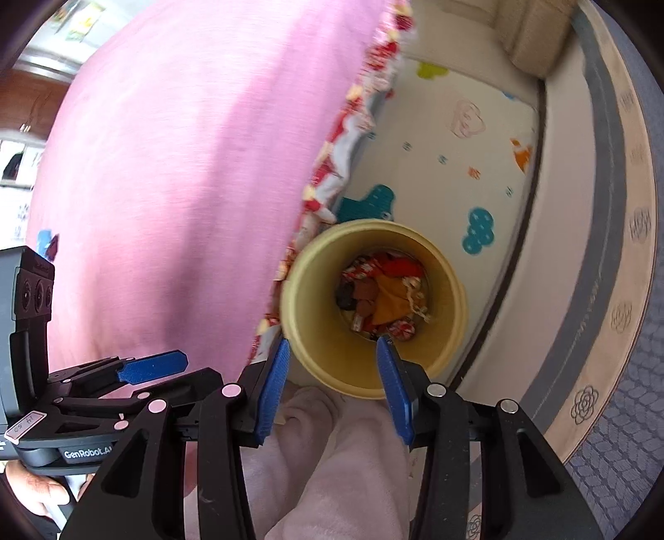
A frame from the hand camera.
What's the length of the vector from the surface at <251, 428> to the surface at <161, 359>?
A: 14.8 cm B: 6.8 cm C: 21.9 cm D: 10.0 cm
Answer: A
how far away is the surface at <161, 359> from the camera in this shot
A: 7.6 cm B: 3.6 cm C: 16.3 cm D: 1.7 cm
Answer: C
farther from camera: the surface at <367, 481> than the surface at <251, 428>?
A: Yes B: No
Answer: A
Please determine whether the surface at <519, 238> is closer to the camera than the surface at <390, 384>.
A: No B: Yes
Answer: A
